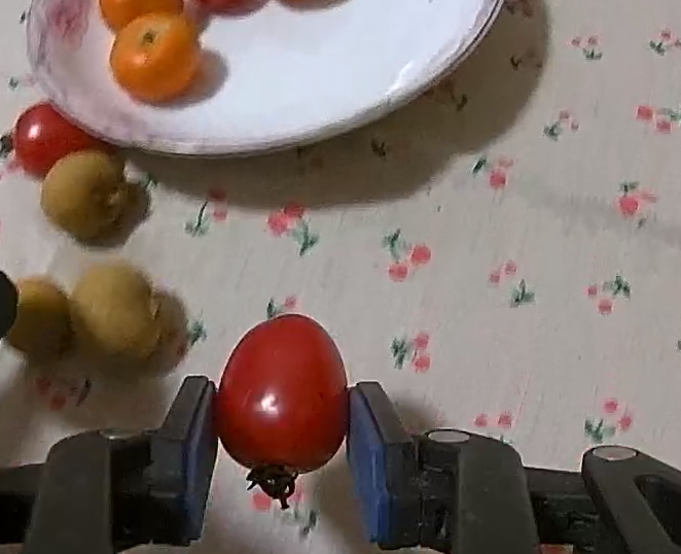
Need the camera-distance difference: point <16, 191> minus point <160, 312>.
Options: 7.6 cm | 12.6 cm | 4.6 cm
4.6 cm
Need the camera-distance difference: point <614, 2> minus point <481, 515>.
Options: 10.0 cm | 5.0 cm | 20.1 cm
20.1 cm
Find the distance between point <138, 278> and the camera.
Options: 5.4 cm | 14.0 cm | 22.6 cm | 8.7 cm
22.6 cm
